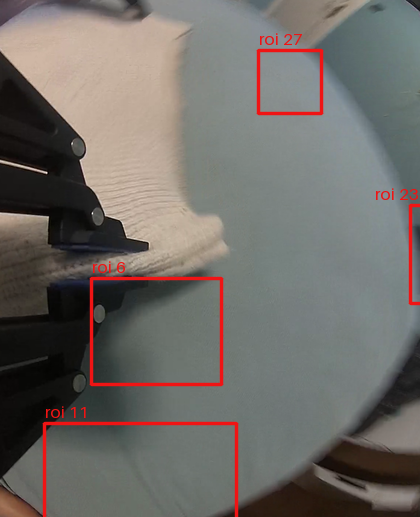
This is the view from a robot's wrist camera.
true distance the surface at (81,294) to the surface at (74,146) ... 2.0 inches.
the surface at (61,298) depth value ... 2.4 inches.
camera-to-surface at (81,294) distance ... 2.7 inches.
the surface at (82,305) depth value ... 2.7 inches.
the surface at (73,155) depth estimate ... 2.4 inches.
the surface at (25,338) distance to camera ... 1.6 inches.
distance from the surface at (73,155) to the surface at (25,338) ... 2.3 inches.
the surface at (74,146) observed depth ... 2.3 inches.
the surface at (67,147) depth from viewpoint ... 2.2 inches.
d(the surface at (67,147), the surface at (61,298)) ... 2.0 inches.
